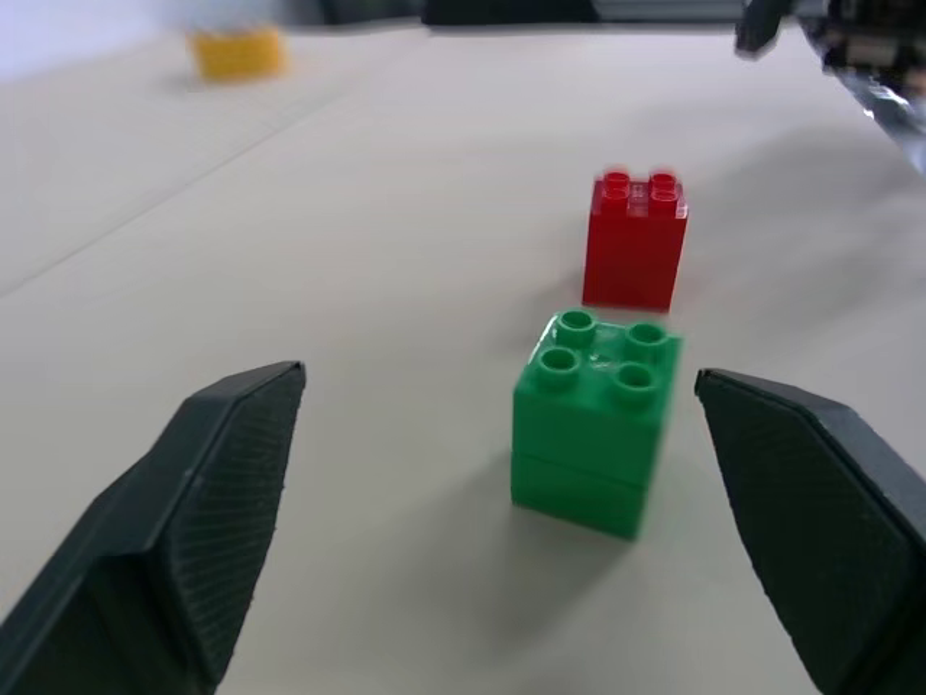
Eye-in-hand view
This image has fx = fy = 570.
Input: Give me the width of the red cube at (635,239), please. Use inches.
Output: About 1.3 inches across.
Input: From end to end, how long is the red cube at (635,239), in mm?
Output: 50 millimetres end to end.
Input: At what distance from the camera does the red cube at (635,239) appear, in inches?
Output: About 7.8 inches.
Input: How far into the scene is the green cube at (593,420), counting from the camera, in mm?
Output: The camera is 120 millimetres from the green cube at (593,420).
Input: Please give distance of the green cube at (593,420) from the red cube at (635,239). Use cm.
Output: About 10.0 centimetres apart.
